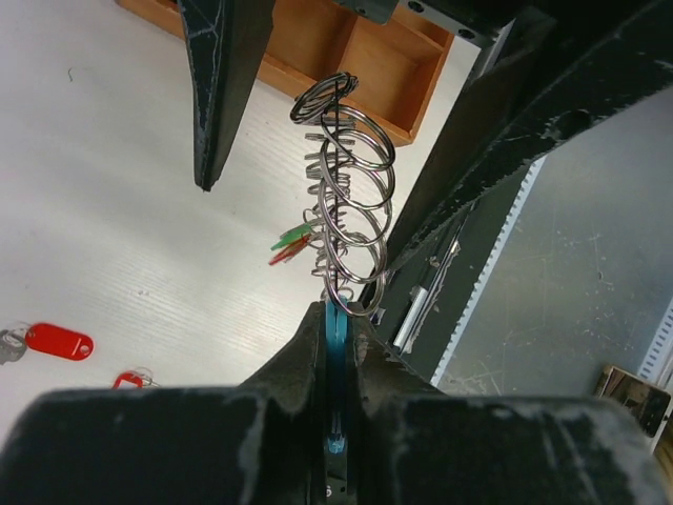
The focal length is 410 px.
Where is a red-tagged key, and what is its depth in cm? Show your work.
Pixel: (49, 339)
Endpoints: (55, 354), (63, 328)
Size in the image = sqrt((63 - 55)^2 + (354 - 328)^2) = 27 px
Real size: about 2.2 cm
Distance from the camera = focal length * real size / size in the image = 410 * 2.2 / 27 = 33.4 cm
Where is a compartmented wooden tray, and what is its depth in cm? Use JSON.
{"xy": [395, 58], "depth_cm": 39.2}
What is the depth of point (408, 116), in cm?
38.1
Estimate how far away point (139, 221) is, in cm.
34.1
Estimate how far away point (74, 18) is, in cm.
30.4
